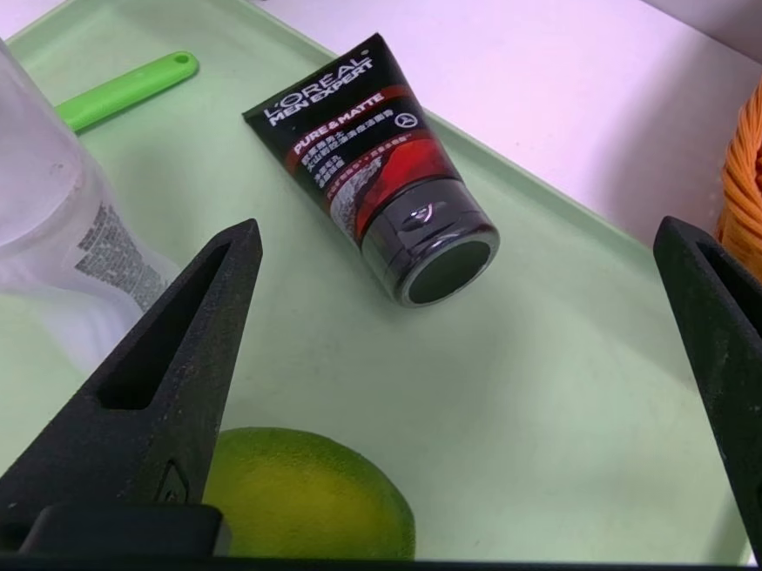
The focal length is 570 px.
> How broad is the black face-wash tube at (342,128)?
5.2 centimeters
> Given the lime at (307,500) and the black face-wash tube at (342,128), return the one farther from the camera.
The black face-wash tube
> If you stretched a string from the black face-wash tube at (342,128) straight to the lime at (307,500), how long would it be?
14.6 centimeters
